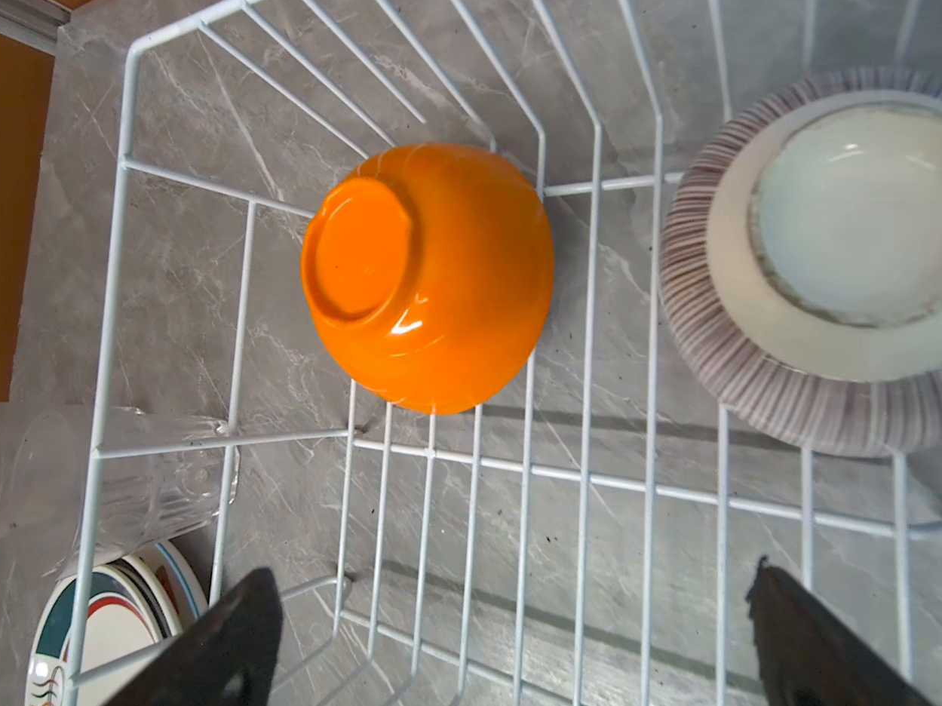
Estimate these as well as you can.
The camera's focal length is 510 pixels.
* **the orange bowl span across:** 10.1 centimetres
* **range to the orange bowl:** 18.1 centimetres
